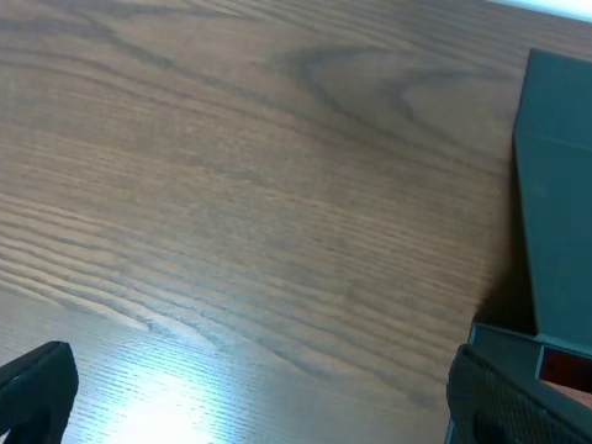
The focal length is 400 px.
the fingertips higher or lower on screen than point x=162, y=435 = higher
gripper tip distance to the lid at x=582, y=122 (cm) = 38.8
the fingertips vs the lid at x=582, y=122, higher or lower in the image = lower
